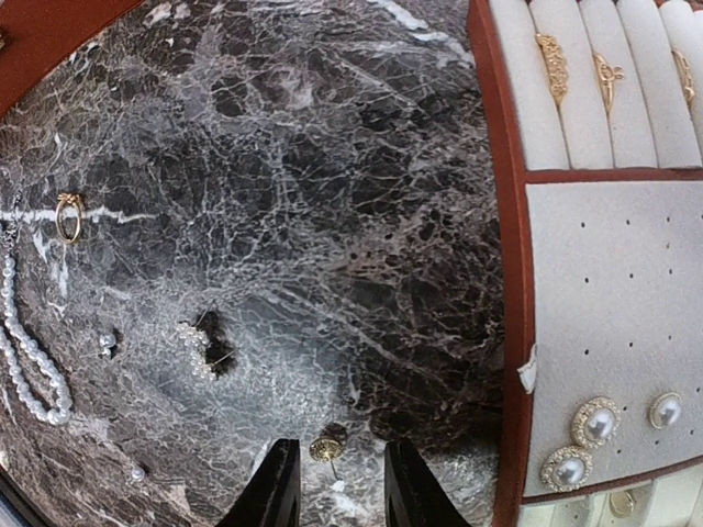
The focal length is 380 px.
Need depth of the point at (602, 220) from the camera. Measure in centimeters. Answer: 8.0
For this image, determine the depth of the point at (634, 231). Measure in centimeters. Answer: 7.8
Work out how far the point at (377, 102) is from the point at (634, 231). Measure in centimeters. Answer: 8.7
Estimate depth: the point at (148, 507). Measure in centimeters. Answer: 14.4
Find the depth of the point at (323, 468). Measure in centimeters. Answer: 12.3
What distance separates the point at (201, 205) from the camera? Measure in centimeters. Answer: 13.0
